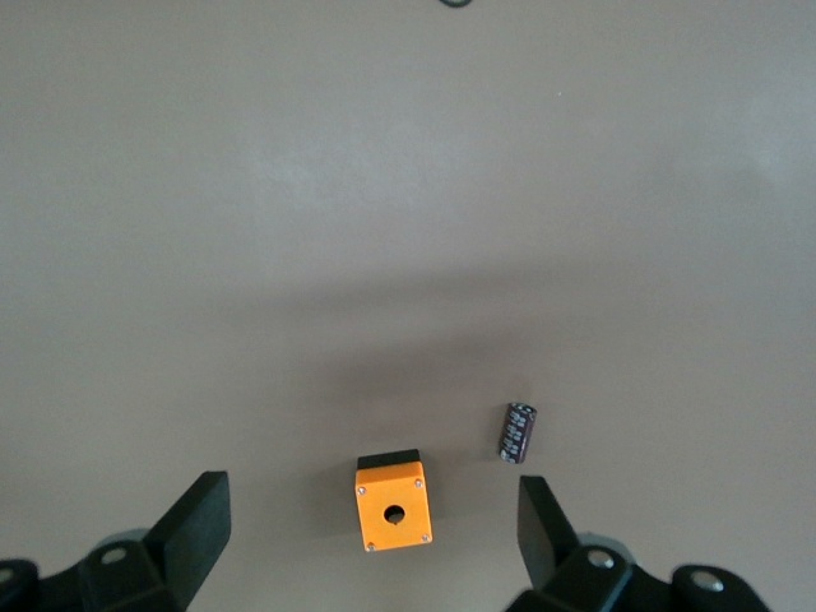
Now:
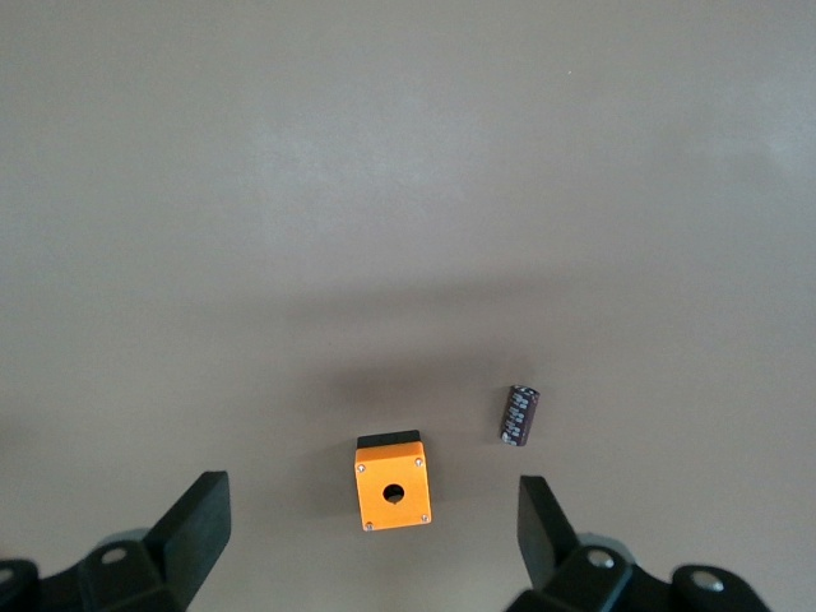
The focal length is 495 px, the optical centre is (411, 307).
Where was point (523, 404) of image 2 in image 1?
[520, 422]
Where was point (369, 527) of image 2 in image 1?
[370, 547]
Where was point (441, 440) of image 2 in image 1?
[441, 459]
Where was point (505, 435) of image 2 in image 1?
[503, 453]
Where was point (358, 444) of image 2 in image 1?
[359, 465]
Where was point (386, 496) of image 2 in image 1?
[387, 517]
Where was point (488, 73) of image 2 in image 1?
[479, 96]
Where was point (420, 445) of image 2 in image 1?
[419, 466]
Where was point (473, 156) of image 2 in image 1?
[466, 178]
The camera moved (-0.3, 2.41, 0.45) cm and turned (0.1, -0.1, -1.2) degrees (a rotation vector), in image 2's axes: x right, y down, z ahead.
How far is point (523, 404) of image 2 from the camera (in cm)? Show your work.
Match in image 1: (520, 422)
Lens distortion: small
Corrected for the turn = (520, 422) rotated by (-0.1, 0.1, 1.2) degrees = (519, 425)
Disparity in y = 425 − 404 = 21 px
Pixels from centre = 425 − 307 = 118 px
Depth = (focal length × move down − pixels from centre × move ahead) ÷ disparity = (495 × 2.41 − 118 × 0.45) ÷ 21 = (1192.95 − 53.1) ÷ 21 = 1139.85 ÷ 21 = 54.3 cm
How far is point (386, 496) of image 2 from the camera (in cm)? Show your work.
Match in image 1: (387, 517)
Lens distortion: small
Corrected for the turn = (387, 517) rotated by (-0.1, 0.1, 1.2) degrees = (383, 517)
Disparity in y = 517 − 496 = 21 px
Pixels from centre = 517 − 307 = 210 px
Depth = (focal length × move down − pixels from centre × move ahead) ÷ disparity = (495 × 2.41 − 210 × 0.45) ÷ 21 = (1192.95 − 94.5) ÷ 21 = 1098.45 ÷ 21 = 52.3 cm
